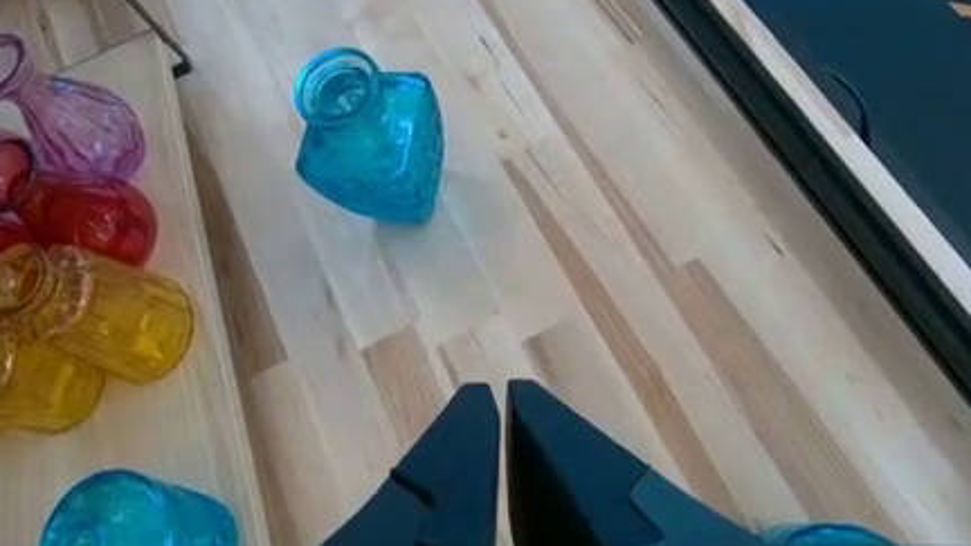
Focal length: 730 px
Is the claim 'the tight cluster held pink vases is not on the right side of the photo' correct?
Yes
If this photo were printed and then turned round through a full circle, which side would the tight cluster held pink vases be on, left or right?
Left
